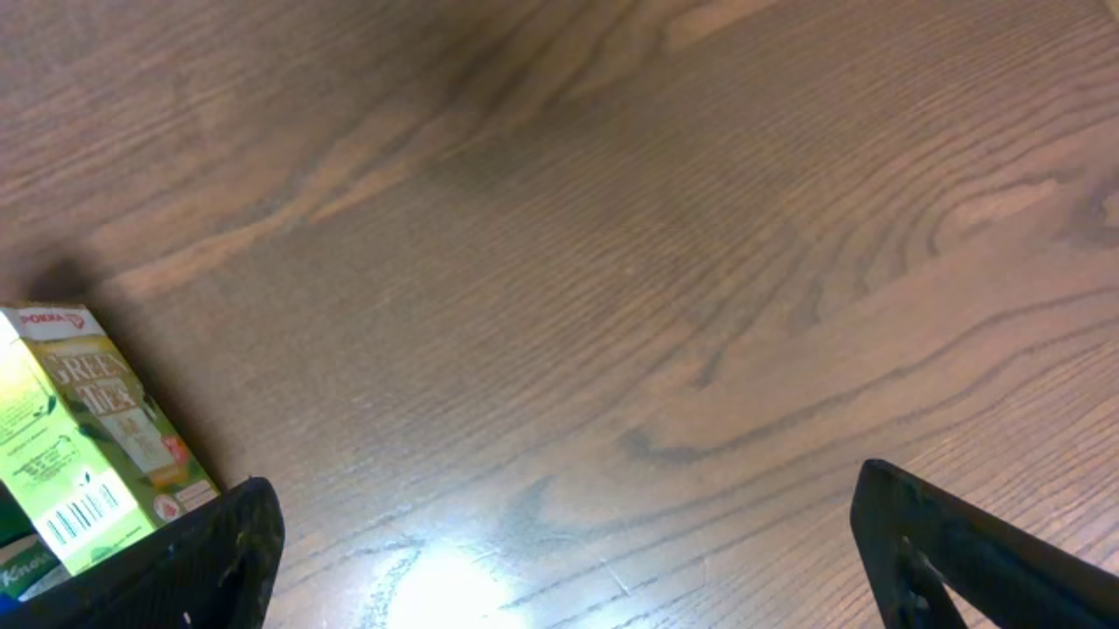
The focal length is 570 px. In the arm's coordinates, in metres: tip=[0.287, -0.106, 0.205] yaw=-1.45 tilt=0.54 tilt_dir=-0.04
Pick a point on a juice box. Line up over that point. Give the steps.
Juice box: pixel (102, 474)
Spot straight below the gripper: (516, 416)
Error right in the picture: about -0.175 m
Error up in the picture: about -0.021 m
Picture right, in the arm's axes = (cos(yaw), sin(yaw)) = (cos(-1.45), sin(-1.45)) = (0.121, -0.993)
Picture up, in the arm's axes = (-sin(yaw), cos(yaw)) = (0.993, 0.121)
Move = error right * picture right + error up * picture up = -0.175 * (0.121, -0.993) + (-0.021) * (0.993, 0.121) = (-0.042, 0.171) m
Target = tip + move = (0.287, -0.106) + (-0.042, 0.171) = (0.245, 0.065) m
Distance to move = sqrt((-0.042)^2 + 0.171^2) = 0.176 m
Lined up already (within 0.02 m)? 0.176 >= 0.02, so no
